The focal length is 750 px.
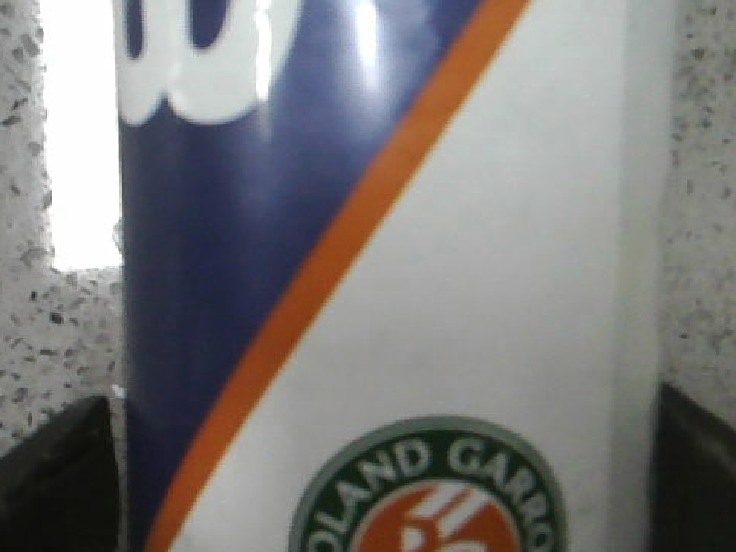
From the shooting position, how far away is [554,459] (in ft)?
0.277

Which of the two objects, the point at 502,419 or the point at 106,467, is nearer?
the point at 502,419

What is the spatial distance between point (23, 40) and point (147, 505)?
0.081 meters

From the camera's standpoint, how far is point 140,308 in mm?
86

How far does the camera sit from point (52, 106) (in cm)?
12.6

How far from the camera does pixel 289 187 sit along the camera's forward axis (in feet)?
0.245

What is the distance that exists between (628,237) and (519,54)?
0.98 inches

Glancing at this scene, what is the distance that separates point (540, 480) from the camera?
3.31 inches

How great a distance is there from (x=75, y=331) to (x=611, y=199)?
9.6cm

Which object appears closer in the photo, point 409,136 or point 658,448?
point 409,136

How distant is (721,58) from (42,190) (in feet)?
0.421

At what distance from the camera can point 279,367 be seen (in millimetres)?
78

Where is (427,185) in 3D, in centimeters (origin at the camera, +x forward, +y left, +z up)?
(7.5, -0.6, 0.9)

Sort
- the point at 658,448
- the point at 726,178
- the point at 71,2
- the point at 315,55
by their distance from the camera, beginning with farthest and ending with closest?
the point at 726,178, the point at 71,2, the point at 658,448, the point at 315,55

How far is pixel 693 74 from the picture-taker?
146mm

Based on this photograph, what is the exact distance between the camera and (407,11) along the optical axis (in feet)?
0.234

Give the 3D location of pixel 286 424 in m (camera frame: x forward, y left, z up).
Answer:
(0.079, 0.008, -0.015)

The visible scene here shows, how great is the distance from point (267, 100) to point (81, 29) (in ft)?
0.225

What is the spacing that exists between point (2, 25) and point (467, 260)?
0.094 meters

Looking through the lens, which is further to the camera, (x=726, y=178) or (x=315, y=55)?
(x=726, y=178)

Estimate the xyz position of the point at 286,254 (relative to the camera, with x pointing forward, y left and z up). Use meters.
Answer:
(0.076, 0.008, 0.002)

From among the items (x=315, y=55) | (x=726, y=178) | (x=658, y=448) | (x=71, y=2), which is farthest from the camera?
(x=726, y=178)

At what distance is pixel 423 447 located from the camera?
0.080m
